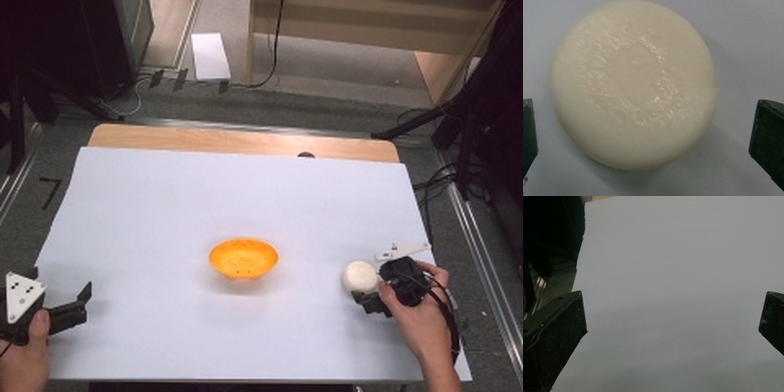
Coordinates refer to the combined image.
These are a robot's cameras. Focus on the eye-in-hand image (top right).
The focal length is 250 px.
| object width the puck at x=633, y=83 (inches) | 2.4 |
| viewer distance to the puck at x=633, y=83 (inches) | 3.5 |
